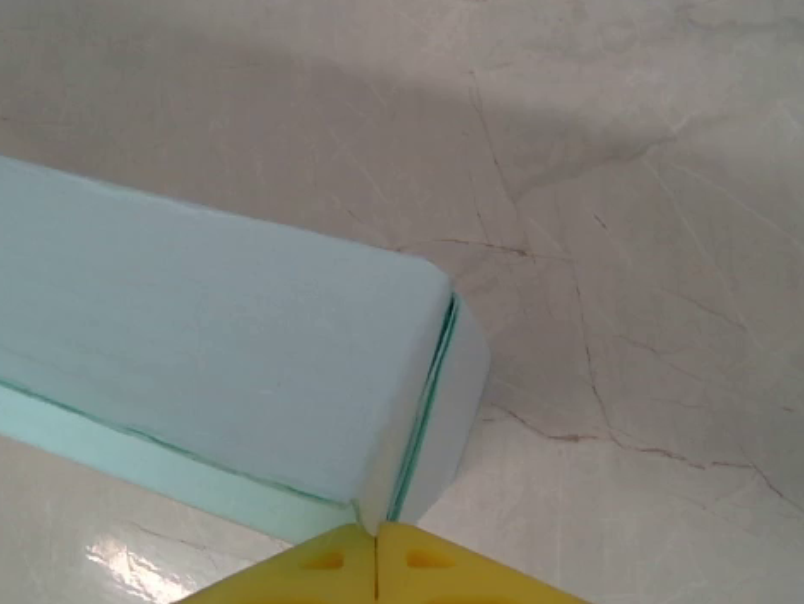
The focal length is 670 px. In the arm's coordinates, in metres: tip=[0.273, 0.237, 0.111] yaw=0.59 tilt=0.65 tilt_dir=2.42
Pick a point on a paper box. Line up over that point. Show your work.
Paper box: at (134, 332)
Spot straight below the gripper: (443, 489)
Error right in the picture ≈ -0.032 m
Error up in the picture ≈ 0.031 m
Picture right, in the arm's axes = (cos(yaw), sin(yaw)) = (cos(0.59), sin(0.59)) = (0.831, 0.556)
Picture up, in the arm's axes = (-sin(yaw), cos(yaw)) = (-0.556, 0.831)
Move = error right × picture right + error up × picture up = -0.032 × (0.831, 0.556) + 0.031 × (-0.556, 0.831) = (-0.044, 0.008) m
New position = tip + move = (0.273, 0.237) + (-0.044, 0.008) = (0.229, 0.245) m
Distance to move = √((-0.044)² + 0.008²) = 0.045 m
Lined up already (within 0.02 m)? 0.045 ≥ 0.02, so no
